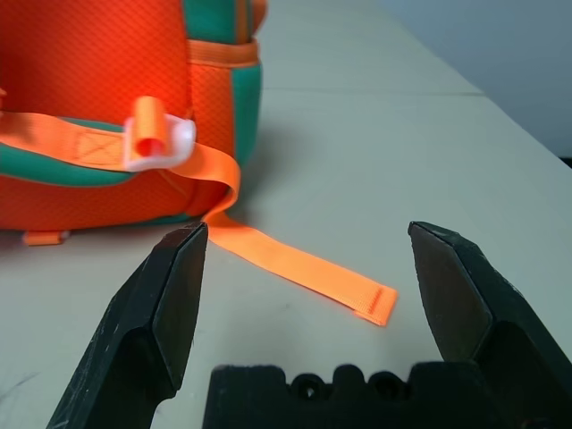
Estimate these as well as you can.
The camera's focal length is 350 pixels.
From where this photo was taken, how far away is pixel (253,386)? roughly 6.0 centimeters
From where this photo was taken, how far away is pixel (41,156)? roughly 16.7 centimeters
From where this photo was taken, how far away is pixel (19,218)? roughly 20.9 centimeters
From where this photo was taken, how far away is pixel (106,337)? roughly 7.2 centimeters
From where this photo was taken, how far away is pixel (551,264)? roughly 24.3 centimeters
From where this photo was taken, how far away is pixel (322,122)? roughly 38.3 centimeters
